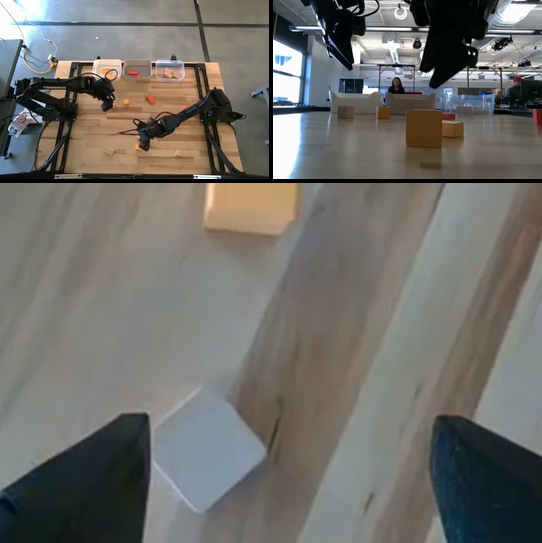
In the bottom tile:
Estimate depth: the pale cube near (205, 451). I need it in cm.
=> approximately 20.3 cm
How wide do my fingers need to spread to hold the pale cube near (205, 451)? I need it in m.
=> approximately 0.029 m
